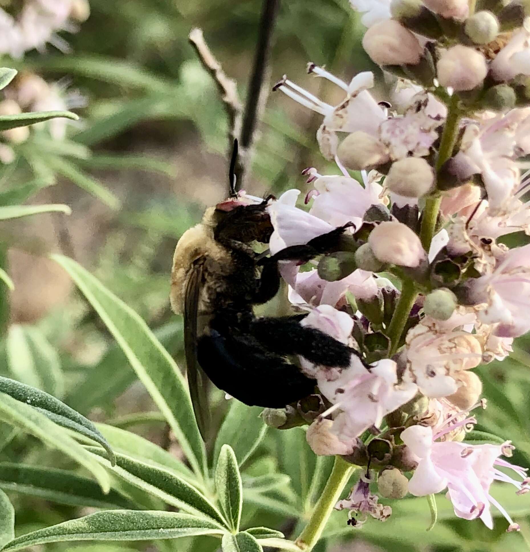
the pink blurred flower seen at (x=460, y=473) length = 0.010 m
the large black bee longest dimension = 0.020 m
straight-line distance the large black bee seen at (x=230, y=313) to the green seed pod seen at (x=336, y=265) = 0.013 m
